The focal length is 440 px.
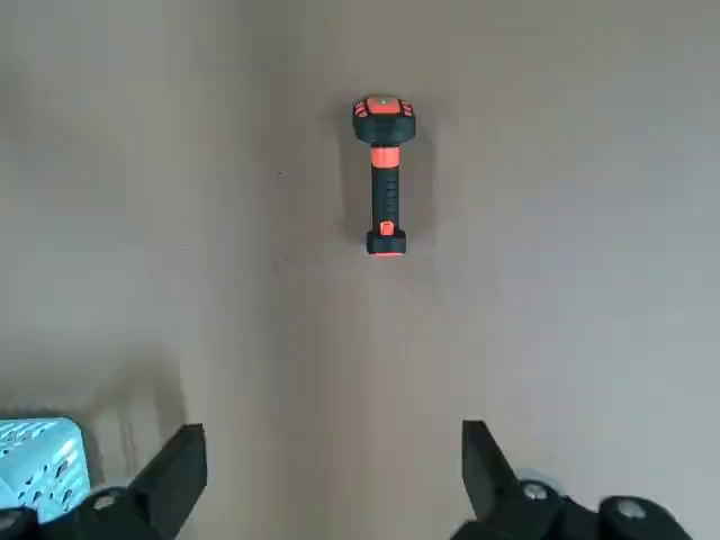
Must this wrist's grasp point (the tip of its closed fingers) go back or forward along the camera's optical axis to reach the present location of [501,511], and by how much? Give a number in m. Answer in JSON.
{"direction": "back", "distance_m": 0.066}

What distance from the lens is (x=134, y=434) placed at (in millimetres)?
622

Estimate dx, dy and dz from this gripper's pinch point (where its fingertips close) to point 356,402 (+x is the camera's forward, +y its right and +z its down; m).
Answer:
(0.461, 0.001, 0.130)

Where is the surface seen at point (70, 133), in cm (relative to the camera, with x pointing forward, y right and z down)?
(54.6, -36.8, -17.5)

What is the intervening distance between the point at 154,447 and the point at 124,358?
0.458 feet

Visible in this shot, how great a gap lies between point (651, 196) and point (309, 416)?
1.808ft

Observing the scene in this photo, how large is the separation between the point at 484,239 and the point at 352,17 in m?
0.32

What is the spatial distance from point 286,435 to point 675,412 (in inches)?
22.18

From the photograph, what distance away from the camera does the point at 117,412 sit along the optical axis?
0.62 m

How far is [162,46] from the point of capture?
1.732 ft

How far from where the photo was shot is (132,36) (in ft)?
1.73

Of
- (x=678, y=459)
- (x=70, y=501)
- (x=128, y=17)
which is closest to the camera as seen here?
(x=128, y=17)

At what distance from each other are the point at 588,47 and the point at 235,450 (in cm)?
71.5

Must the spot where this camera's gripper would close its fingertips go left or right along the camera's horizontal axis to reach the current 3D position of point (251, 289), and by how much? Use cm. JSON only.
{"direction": "left", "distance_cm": 13.9}

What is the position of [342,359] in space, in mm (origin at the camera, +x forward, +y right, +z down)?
(605, -26, 121)

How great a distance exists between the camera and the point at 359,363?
606 millimetres

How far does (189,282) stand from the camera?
583 millimetres

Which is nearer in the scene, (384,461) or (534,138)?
(534,138)

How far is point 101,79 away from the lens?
0.53m

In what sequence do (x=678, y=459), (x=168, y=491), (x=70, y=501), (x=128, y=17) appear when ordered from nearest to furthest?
(x=168, y=491) → (x=128, y=17) → (x=70, y=501) → (x=678, y=459)

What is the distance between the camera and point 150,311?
0.59 meters

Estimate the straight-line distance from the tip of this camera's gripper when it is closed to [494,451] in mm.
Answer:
55

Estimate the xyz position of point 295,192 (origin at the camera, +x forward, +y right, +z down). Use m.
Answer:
(0.563, -0.085, -0.102)

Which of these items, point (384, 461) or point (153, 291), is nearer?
point (153, 291)

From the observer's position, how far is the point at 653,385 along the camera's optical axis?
617 millimetres

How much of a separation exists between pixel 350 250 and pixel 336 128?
155 millimetres
